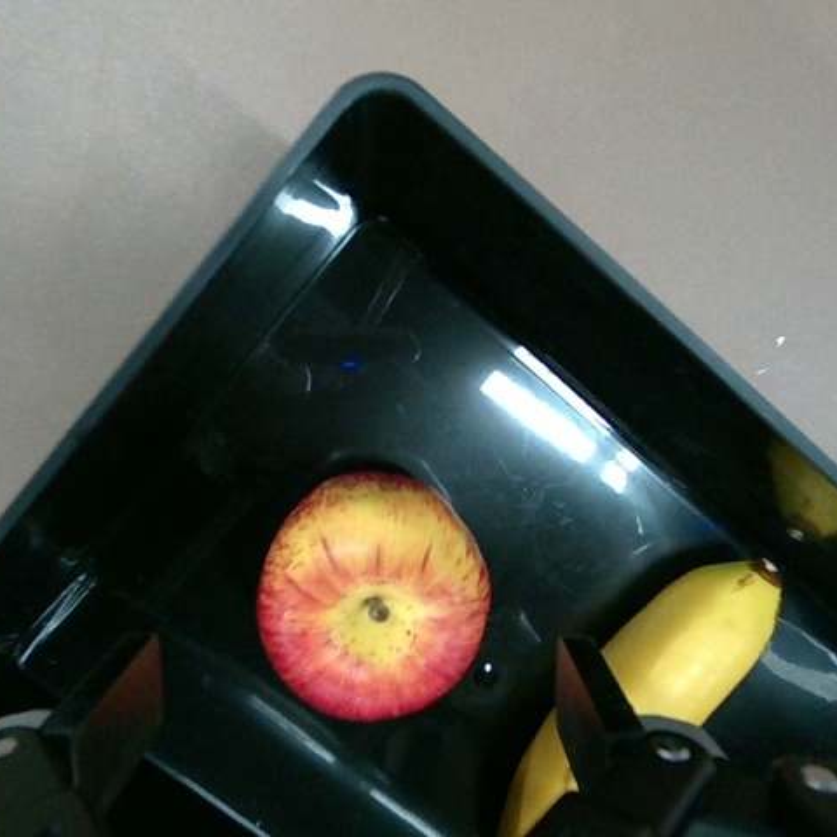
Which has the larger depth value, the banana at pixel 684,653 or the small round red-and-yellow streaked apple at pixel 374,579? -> banana
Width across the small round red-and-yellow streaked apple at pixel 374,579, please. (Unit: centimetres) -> 7.1
